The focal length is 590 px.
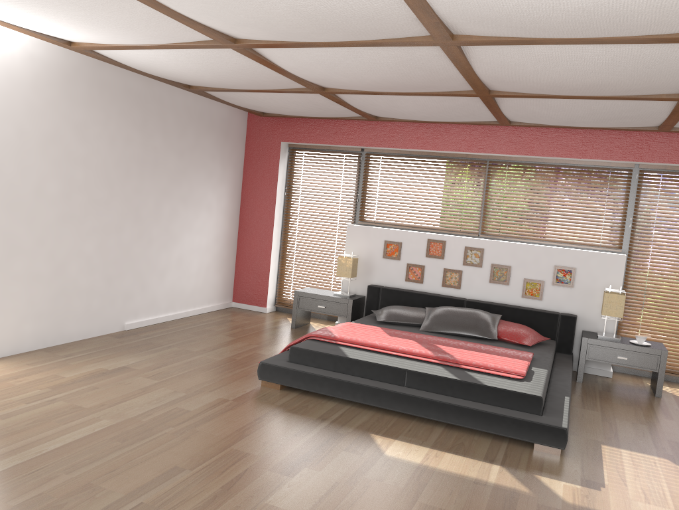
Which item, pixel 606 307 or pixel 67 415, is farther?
pixel 606 307

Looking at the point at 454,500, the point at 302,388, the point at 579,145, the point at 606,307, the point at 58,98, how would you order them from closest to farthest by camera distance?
1. the point at 454,500
2. the point at 302,388
3. the point at 58,98
4. the point at 606,307
5. the point at 579,145

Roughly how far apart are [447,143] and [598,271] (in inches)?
79.7

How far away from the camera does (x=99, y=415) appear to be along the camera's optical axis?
11.7 ft

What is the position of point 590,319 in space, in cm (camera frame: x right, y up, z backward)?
(247, -64, -579)

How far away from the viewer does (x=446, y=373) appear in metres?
4.13

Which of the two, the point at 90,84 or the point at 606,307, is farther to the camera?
the point at 606,307

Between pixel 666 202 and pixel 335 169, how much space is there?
3.53 metres

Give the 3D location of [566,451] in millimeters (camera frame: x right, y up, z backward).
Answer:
(1443, -1245, -3737)

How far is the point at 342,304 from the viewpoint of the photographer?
6310 mm

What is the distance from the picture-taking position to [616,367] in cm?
600

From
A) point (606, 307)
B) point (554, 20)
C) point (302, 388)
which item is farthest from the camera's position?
point (606, 307)

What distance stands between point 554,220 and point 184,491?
4732 mm

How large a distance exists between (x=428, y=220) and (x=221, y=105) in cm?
271

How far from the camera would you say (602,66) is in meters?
3.34

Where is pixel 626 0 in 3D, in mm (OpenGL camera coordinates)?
(1140, 1008, -2337)

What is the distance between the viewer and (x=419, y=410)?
3947mm

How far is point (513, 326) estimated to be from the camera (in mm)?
5484

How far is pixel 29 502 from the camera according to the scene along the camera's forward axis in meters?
2.55

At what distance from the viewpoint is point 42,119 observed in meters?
4.59

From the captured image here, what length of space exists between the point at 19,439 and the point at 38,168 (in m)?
2.31

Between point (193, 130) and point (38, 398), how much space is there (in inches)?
135

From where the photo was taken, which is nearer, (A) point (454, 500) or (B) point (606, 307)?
(A) point (454, 500)
